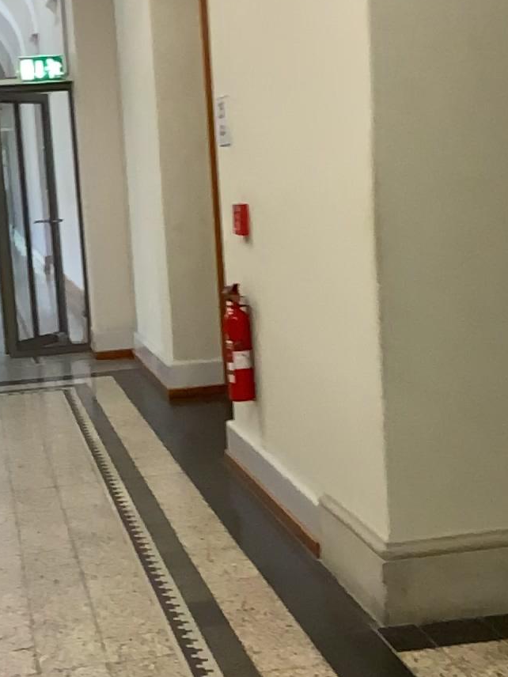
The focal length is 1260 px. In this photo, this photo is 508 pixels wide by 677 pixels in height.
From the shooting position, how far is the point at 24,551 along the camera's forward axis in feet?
15.4

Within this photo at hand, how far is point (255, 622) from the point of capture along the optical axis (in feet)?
12.7

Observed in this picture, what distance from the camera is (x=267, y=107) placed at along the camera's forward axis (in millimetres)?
4849

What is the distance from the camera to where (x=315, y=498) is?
451cm

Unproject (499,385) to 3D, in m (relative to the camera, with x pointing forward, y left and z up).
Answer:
(3.89, -0.74, -0.14)

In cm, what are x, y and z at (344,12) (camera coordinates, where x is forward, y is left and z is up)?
(371, -26, 95)

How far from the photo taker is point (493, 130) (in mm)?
3782

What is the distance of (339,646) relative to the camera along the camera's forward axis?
368 centimetres

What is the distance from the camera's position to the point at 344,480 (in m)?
4.18

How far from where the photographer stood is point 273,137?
482 cm

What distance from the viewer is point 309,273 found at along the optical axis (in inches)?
175
